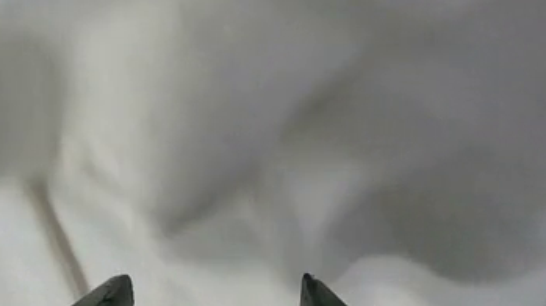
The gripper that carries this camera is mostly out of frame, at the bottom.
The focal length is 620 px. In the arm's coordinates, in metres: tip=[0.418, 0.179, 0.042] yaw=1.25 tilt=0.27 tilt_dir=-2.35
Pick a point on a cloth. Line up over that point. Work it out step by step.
Cloth: at (30, 71)
Where the gripper would land: (236, 231)
Offset right in the image ≈ -0.050 m
Offset up in the image ≈ 0.041 m
Image right, in the arm's axes = (cos(yaw), sin(yaw)) = (cos(1.25), sin(1.25)) = (0.315, 0.949)
Image up, in the arm's axes = (-sin(yaw), cos(yaw)) = (-0.949, 0.315)
Move = offset right × image right + offset up × image up = -0.050 × (0.315, 0.949) + 0.041 × (-0.949, 0.315) = (-0.055, -0.035) m
Goal = tip + move = (0.418, 0.179) + (-0.055, -0.035) = (0.363, 0.144) m
Distance to move = √((-0.055)² + (-0.035)²) = 0.065 m
Lined up before the move (within 0.02 m)? 0.065 ≥ 0.02, so no
